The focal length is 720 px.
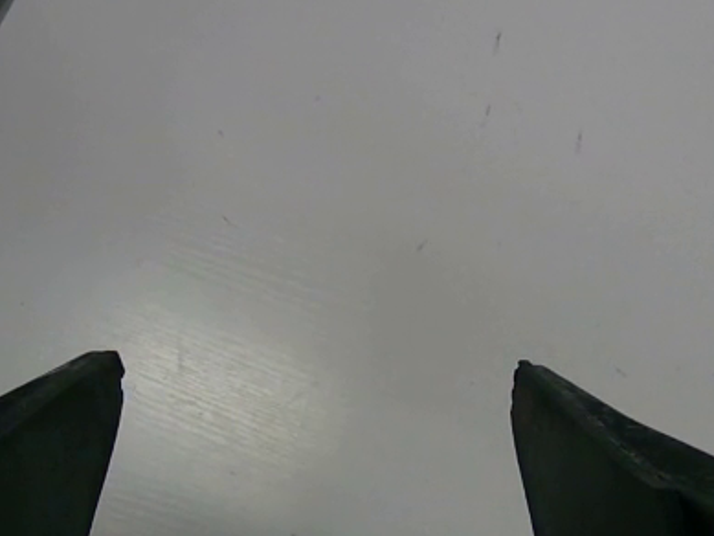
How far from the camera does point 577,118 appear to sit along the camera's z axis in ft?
1.58

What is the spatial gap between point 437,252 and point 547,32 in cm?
18.0

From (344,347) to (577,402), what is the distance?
304 millimetres

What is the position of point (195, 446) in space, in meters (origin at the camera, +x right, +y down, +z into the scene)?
(-0.088, 0.098, 0.388)

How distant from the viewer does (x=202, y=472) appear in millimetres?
385

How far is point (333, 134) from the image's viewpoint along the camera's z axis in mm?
451

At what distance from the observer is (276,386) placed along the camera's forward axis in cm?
40.4

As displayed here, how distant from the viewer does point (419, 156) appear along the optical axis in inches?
17.96

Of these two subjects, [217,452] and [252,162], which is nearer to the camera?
[217,452]

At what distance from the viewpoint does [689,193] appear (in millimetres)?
479

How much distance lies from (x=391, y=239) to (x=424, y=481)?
0.469ft

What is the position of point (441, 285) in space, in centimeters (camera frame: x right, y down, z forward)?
(5.0, 1.1, 43.5)

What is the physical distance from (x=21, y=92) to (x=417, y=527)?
0.34m

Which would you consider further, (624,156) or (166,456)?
(624,156)

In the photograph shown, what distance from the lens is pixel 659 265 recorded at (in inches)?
18.15

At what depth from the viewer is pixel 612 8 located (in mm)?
511

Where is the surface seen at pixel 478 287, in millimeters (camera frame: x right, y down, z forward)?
(73, 12, 438)

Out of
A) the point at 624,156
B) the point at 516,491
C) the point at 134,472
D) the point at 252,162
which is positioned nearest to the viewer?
the point at 134,472

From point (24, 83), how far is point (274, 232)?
0.17 meters

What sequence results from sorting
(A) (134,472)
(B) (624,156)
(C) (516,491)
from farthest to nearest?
(B) (624,156) > (C) (516,491) > (A) (134,472)

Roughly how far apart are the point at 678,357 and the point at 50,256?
379 millimetres

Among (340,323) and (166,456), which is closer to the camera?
(166,456)

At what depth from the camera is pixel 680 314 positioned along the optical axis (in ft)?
1.49
